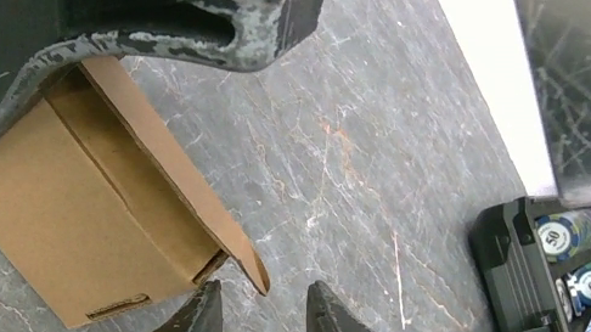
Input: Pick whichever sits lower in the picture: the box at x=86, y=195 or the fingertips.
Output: the fingertips
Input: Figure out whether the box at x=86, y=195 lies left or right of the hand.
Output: left
